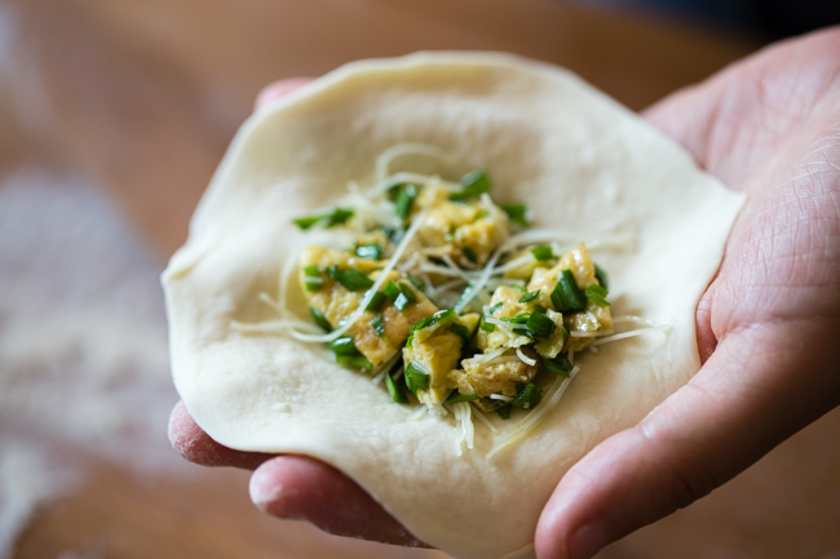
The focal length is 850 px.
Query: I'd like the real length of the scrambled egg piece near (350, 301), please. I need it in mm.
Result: 21 mm
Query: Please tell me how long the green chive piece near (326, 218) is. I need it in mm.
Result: 10 mm
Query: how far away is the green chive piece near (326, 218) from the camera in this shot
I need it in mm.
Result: 155 mm
